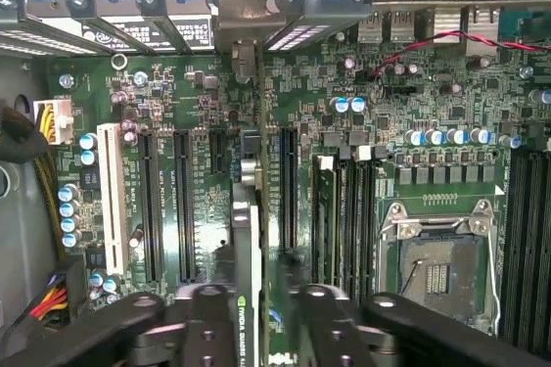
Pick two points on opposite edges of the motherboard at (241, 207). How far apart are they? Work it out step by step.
Actual size ≈ 27.0 cm
Opposite edges: (62, 220), (508, 189)
Size in the image = √((508 − 62)² + (220 − 189)²) = 447 px
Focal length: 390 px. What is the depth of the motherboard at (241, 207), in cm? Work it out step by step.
Distance = focal length × actual size / size in the image = 390 × 27.0 / 447 = 23.6 cm
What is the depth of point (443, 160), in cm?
23.3
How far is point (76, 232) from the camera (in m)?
0.226
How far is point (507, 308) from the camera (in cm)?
24.6
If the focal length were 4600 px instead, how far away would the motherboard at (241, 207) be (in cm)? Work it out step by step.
Distance = focal length × actual size / size in the image = 4600 × 27.0 / 447 = 277.9 cm
